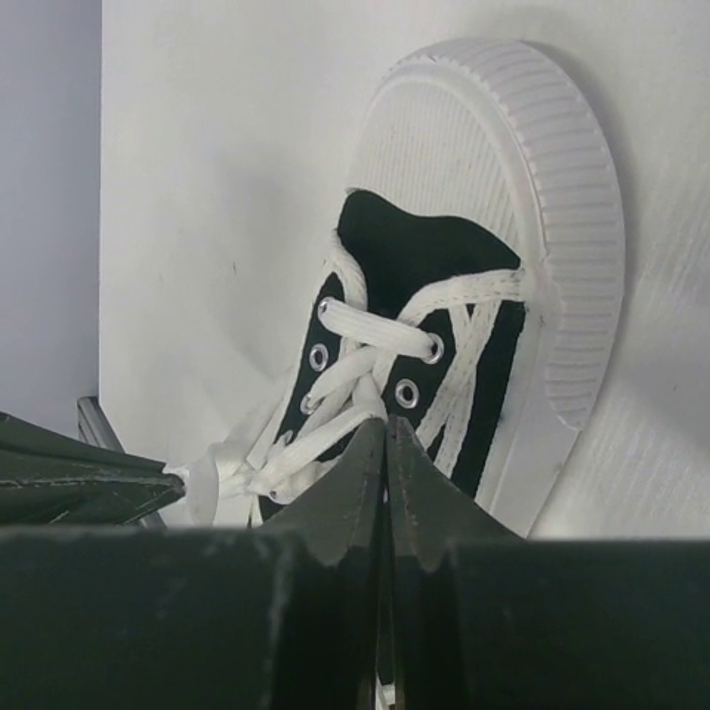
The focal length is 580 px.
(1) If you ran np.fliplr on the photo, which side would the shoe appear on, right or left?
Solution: Left
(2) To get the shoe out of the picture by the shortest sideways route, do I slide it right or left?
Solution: Right
